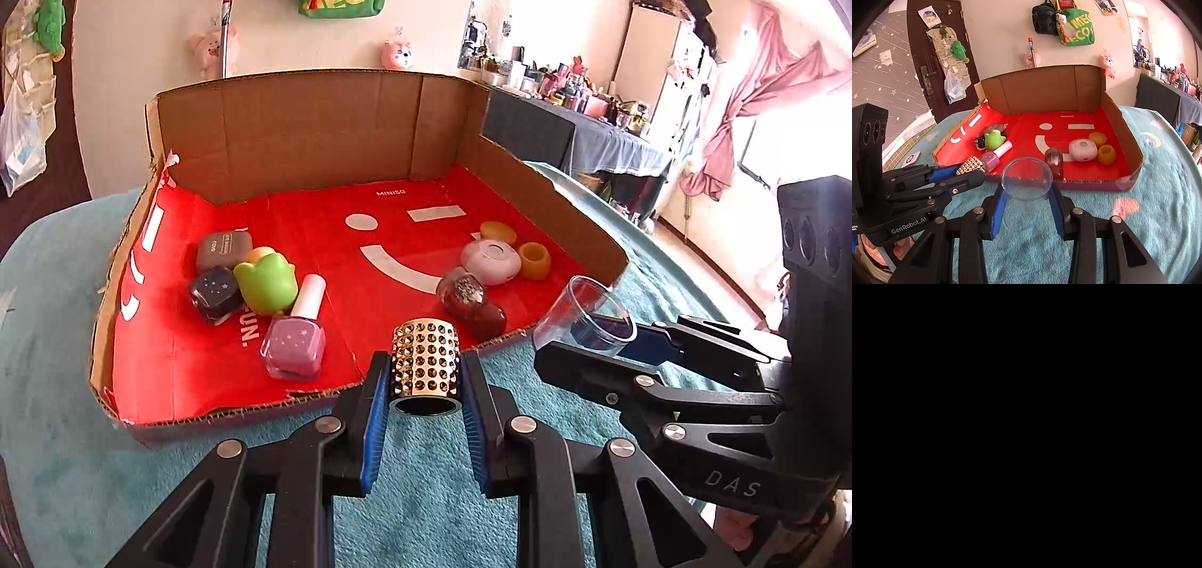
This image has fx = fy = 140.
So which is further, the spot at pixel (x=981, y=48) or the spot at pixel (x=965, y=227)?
the spot at pixel (x=981, y=48)
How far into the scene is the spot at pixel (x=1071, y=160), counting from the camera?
228 millimetres
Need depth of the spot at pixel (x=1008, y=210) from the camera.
181 millimetres
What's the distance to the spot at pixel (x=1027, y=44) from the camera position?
998 millimetres
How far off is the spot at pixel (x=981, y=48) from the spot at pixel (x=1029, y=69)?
1309 millimetres
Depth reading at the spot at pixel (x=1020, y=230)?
155 millimetres
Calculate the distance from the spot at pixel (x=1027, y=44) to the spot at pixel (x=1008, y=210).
1404 millimetres
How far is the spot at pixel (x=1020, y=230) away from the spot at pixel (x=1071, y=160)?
144 millimetres
